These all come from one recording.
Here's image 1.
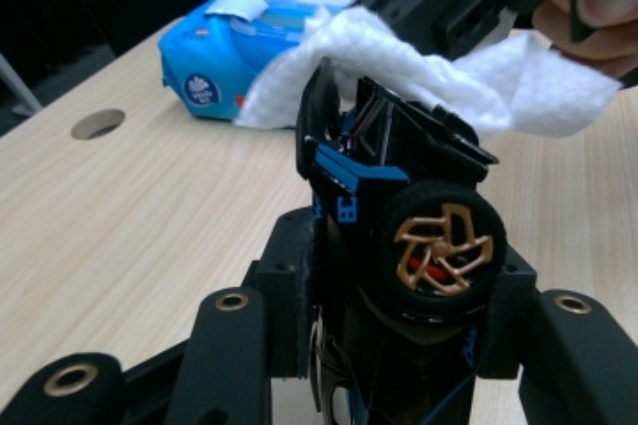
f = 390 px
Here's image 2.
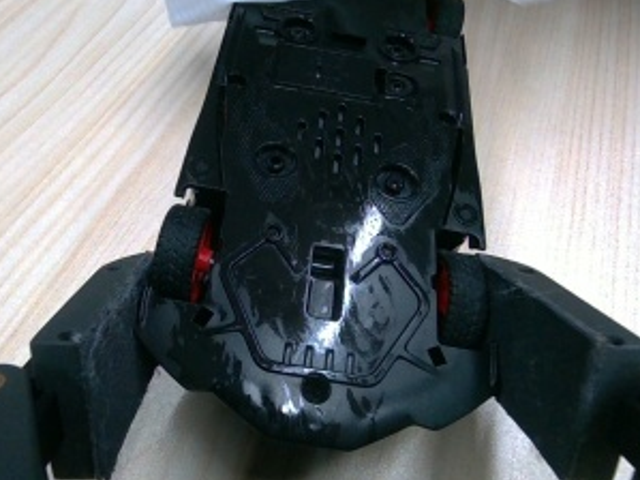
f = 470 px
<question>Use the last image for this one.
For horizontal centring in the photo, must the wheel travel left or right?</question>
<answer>right</answer>
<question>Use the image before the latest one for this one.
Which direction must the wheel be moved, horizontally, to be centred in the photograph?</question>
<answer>left</answer>
